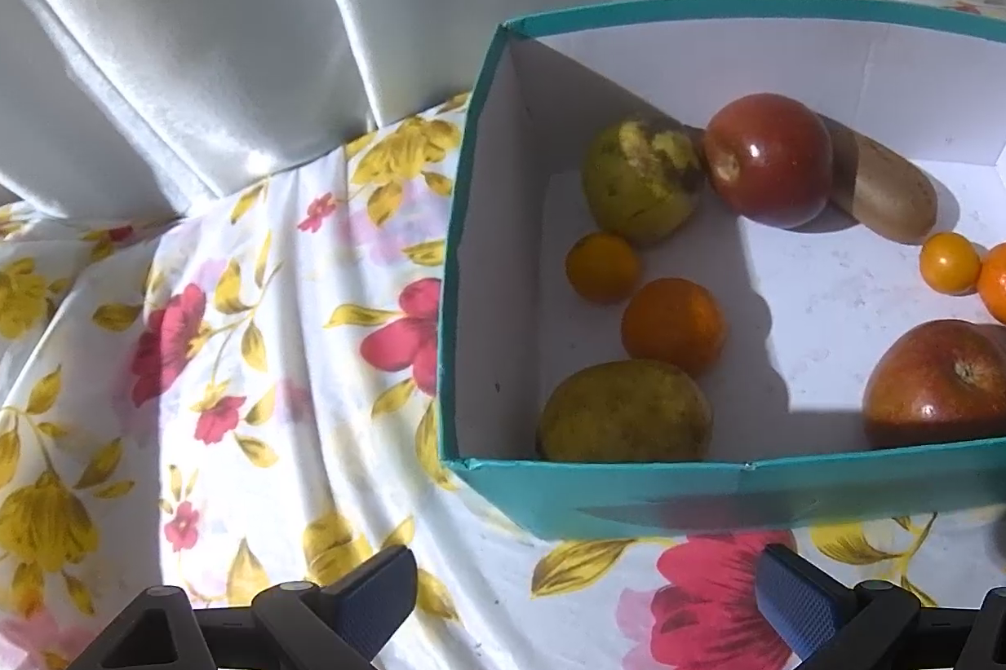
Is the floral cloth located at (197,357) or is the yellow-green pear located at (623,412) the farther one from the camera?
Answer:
The floral cloth
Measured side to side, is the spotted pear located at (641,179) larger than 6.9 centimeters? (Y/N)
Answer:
N
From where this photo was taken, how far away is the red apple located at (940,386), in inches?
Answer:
7.6 inches
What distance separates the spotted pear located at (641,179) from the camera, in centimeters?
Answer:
25.2 centimeters
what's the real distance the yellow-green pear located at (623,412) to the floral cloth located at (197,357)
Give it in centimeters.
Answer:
27.5 centimeters
